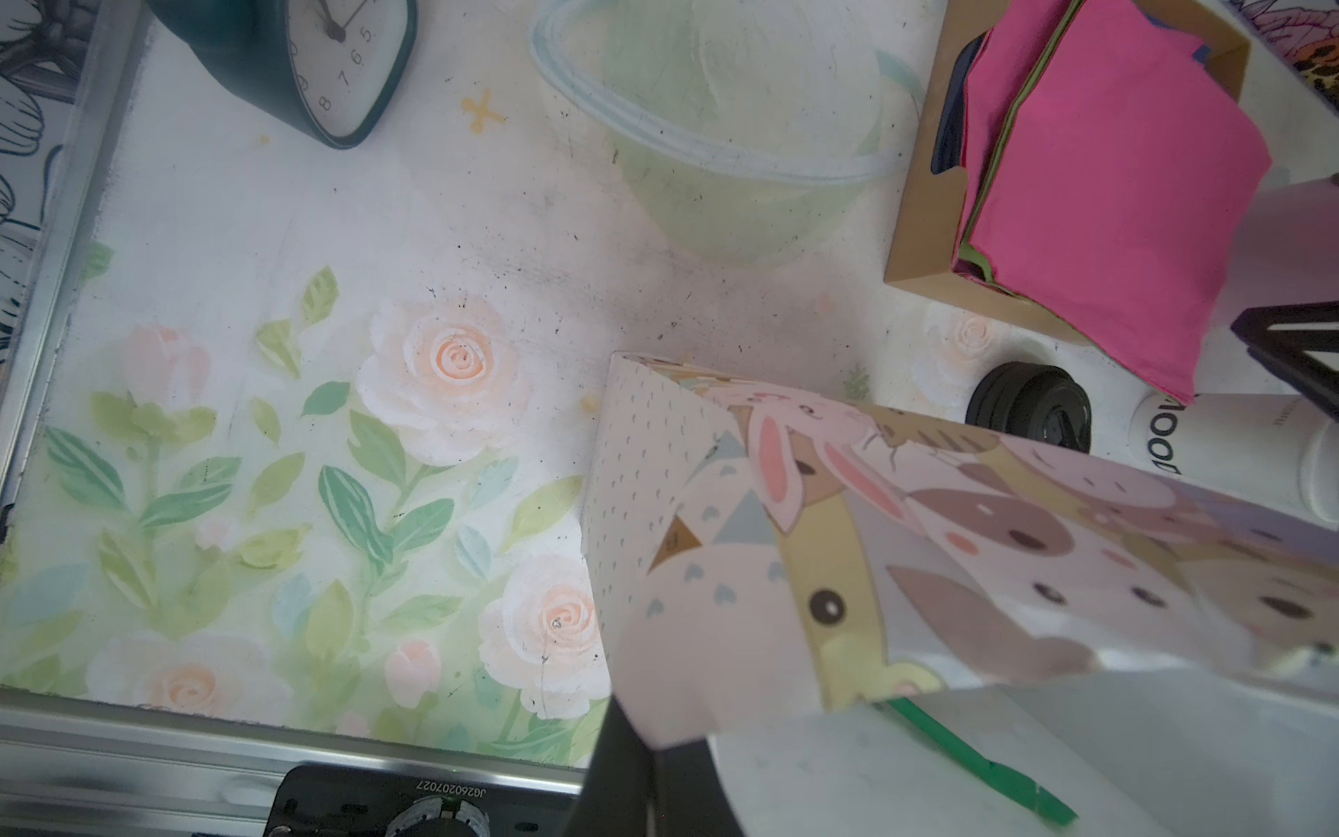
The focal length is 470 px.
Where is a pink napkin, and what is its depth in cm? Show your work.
Location: (1137, 158)
Opposite edges: (1078, 329), (1186, 44)
Size in the image = sqrt((1186 - 1078)^2 + (329 - 44)^2) = 305 px
True size: about 20.3 cm
Depth = focal length * true size / size in the image = 470 * 20.3 / 305 = 31.3 cm
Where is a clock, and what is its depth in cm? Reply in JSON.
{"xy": [314, 59], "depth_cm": 20.6}
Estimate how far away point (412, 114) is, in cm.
25.8
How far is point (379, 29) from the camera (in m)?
0.227
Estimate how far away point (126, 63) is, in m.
0.226
